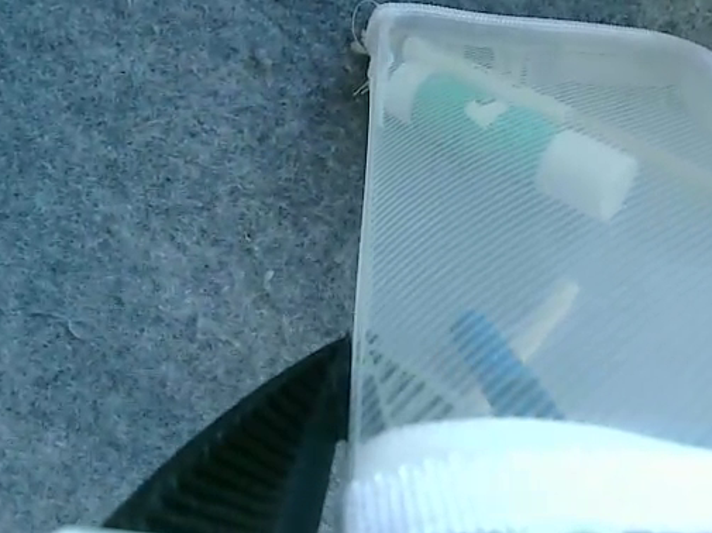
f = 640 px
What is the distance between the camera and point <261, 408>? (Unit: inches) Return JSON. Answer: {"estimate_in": 4.4}
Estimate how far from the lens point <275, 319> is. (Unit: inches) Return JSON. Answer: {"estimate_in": 10.5}
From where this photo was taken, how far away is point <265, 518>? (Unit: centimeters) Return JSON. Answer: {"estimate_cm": 8.8}
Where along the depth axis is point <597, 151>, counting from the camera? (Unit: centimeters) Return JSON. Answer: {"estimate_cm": 25.3}
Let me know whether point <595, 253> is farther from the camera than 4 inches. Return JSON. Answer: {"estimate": true}
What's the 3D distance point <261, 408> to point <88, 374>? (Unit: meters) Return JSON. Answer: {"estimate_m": 0.179}
